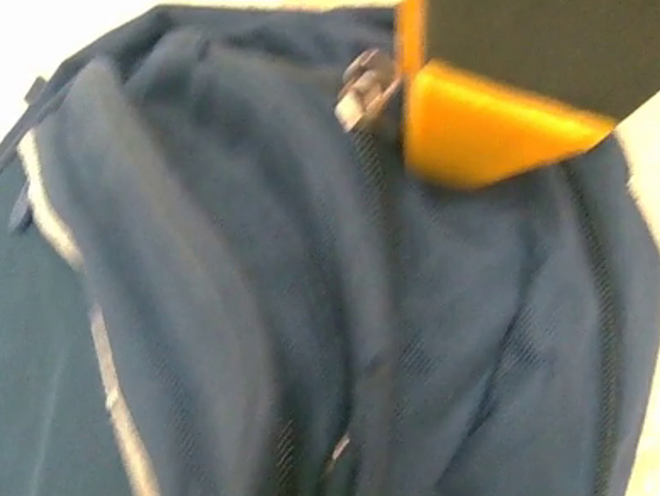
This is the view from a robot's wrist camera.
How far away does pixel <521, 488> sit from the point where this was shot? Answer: approx. 0.154 metres
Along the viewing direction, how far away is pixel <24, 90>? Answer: approx. 0.496 metres
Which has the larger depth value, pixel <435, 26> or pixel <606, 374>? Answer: pixel <606, 374>
